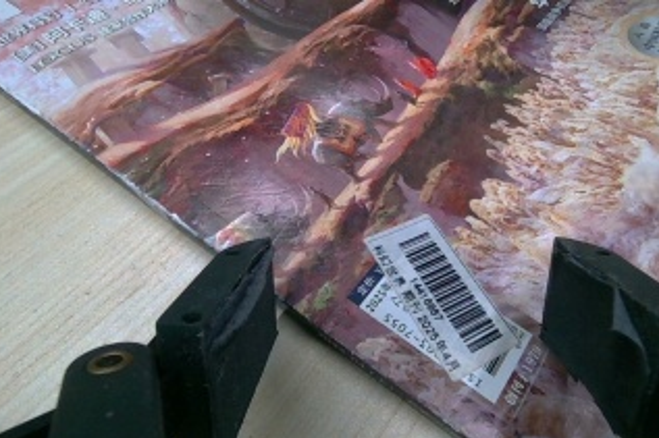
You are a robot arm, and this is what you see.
Seen from the camera, of the barcode label located at (460, 324) and the magazine located at (408, 135) the further one is the magazine.
The object referred to as the barcode label located at (460, 324) is roughly 40 millimeters long.
From the barcode label located at (460, 324) to the magazine located at (408, 135) it is 59 millimeters.
